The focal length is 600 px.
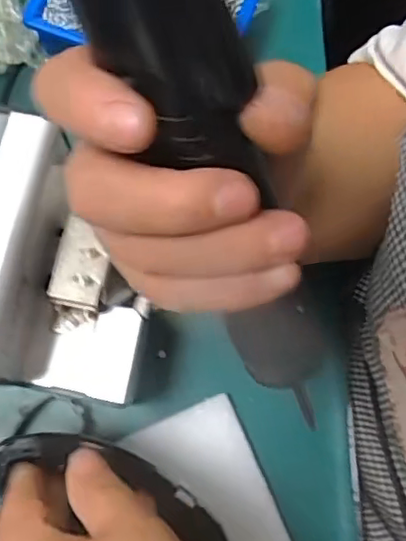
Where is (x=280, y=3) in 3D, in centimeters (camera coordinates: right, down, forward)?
(6.0, -21.1, 45.0)

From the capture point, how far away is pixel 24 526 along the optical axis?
0.25m

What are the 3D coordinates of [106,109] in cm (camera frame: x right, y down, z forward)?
(-2.5, -4.1, 14.6)

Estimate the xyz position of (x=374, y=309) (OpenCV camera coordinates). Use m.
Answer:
(0.092, 0.018, 0.340)

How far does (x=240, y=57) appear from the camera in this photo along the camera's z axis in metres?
0.15

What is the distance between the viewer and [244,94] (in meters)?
0.16

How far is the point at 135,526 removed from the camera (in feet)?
0.79

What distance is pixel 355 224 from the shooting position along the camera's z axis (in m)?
0.34

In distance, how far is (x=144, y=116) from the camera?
145 mm

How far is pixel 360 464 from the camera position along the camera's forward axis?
408 millimetres

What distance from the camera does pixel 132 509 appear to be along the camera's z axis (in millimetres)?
251

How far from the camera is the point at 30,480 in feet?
0.95
